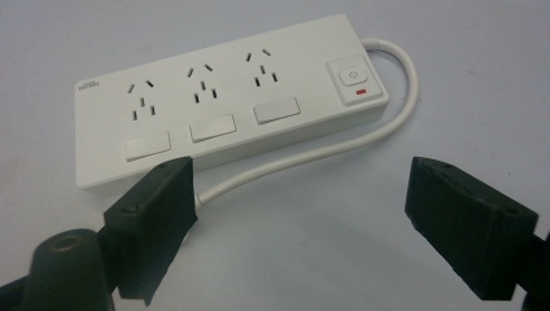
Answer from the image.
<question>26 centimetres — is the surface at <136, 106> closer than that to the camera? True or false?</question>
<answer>True</answer>
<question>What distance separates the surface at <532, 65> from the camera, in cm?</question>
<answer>21.5 centimetres</answer>
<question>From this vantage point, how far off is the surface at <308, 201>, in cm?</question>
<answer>18.9 centimetres</answer>
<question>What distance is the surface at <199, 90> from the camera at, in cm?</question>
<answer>19.8 centimetres</answer>
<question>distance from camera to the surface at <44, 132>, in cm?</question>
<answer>21.9 centimetres</answer>
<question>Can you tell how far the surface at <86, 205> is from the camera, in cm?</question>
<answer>19.6 centimetres</answer>
